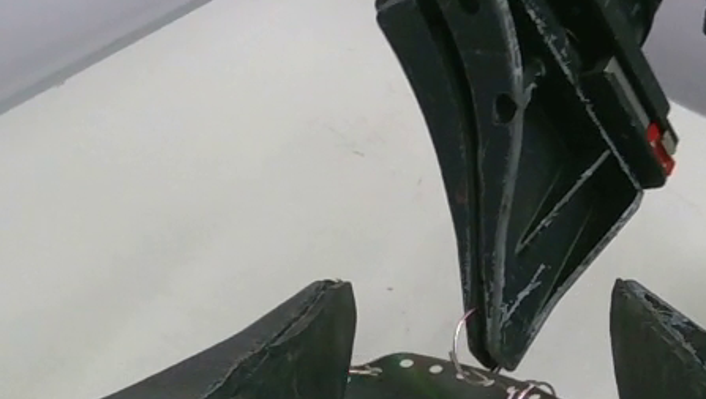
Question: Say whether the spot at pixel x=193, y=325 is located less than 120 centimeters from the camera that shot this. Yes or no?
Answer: yes

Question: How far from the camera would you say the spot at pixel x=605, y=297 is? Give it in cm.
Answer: About 56.1 centimeters from the camera.

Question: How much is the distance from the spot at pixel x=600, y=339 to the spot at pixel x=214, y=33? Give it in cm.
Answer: Roughly 53.8 centimeters.

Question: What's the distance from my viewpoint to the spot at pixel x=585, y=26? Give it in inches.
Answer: The spot at pixel x=585, y=26 sits about 8.4 inches away.

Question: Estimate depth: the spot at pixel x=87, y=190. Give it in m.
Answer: Somewhere near 0.653 meters.

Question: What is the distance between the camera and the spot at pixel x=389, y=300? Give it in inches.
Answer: Its depth is about 22.3 inches.

